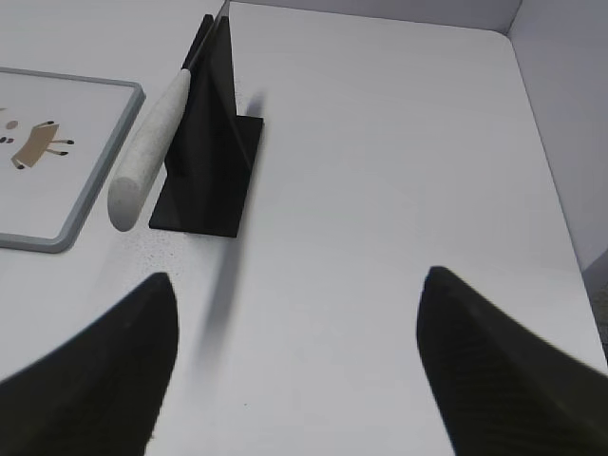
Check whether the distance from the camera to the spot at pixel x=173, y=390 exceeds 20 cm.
yes

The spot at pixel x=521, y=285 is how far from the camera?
40.6 cm

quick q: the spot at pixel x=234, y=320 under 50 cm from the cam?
yes

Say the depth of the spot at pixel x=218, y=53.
39.3 cm

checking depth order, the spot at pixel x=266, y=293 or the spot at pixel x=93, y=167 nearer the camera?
the spot at pixel x=266, y=293

